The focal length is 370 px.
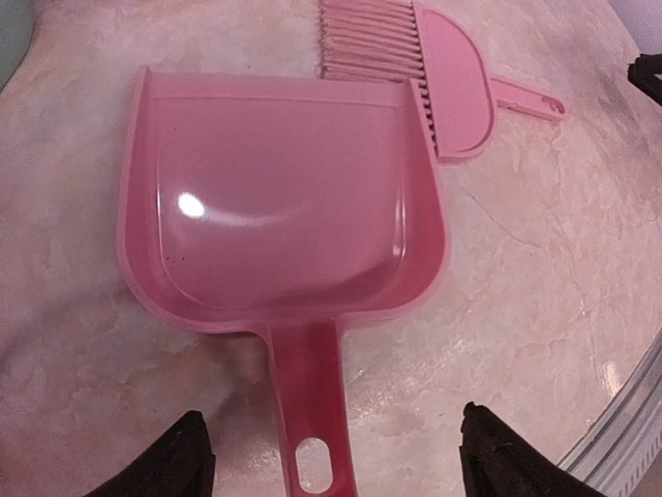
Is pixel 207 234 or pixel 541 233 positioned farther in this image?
pixel 541 233

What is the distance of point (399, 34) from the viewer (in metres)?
0.21

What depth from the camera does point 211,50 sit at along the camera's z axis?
0.17m

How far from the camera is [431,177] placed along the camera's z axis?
18.1cm

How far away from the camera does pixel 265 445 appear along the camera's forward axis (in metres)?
0.15

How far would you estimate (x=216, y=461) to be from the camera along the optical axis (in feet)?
0.47

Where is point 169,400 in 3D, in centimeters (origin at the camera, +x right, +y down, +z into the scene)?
(-7.3, 6.7, 14.2)

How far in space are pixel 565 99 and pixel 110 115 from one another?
333 millimetres

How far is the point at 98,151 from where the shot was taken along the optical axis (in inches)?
5.90

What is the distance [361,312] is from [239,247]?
0.06m

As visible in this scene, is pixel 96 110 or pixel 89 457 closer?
pixel 89 457

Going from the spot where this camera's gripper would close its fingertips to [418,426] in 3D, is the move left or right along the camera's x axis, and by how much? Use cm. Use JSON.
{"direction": "right", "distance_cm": 4.3}

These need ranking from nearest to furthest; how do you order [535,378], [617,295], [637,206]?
1. [535,378]
2. [617,295]
3. [637,206]

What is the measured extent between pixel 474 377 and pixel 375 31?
0.710ft

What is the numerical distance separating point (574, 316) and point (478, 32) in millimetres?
223

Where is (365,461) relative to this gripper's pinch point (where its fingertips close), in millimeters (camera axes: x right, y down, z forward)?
(15, 55, 66)

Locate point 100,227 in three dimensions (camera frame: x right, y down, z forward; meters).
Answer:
(-0.107, -0.010, 0.146)

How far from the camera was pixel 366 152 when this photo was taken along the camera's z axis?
0.19m

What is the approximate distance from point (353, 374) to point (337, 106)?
0.14m

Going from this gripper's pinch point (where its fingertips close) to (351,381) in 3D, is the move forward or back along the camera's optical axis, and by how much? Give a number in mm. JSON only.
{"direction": "forward", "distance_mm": 72}

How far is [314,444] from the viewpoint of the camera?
0.16 metres

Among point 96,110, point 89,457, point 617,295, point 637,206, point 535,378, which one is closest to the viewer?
point 89,457

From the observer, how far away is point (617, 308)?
0.23 m

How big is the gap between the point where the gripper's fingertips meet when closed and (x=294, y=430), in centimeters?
4.1

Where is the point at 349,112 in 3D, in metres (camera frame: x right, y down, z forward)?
(0.009, -0.074, 0.189)

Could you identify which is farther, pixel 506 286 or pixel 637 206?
pixel 637 206

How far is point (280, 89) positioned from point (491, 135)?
134 mm
